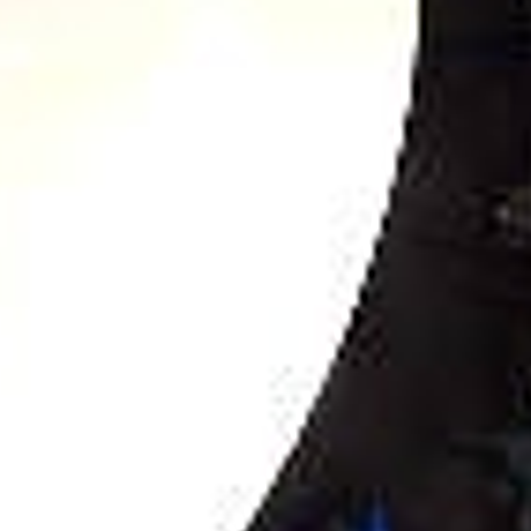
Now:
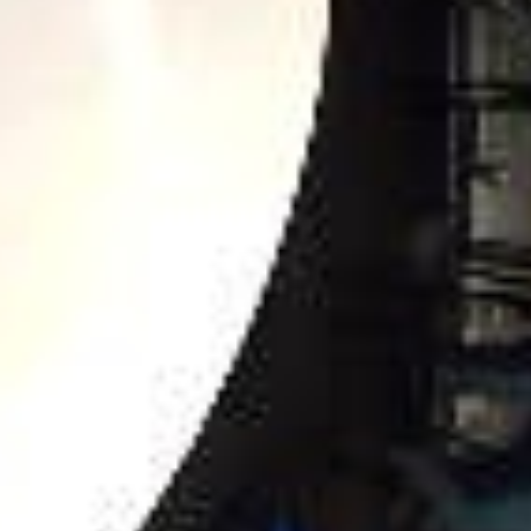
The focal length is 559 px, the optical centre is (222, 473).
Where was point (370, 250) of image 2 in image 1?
[472, 218]
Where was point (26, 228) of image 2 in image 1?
[73, 246]
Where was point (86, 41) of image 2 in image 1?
[131, 12]
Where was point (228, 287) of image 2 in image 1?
[322, 295]
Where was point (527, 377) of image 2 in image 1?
out of view
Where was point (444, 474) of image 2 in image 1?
out of view
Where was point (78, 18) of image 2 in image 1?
out of view
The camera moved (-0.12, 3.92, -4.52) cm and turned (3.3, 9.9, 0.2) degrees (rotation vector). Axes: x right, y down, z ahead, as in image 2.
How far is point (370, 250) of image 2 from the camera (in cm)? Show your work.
In image 1: (472, 218)
Lens distortion: too large to triangulate
Estimated depth ~ 173.8 cm
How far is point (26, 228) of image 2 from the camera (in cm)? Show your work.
In image 1: (73, 246)
Lens distortion: too large to triangulate
Estimated depth ~ 24.7 cm
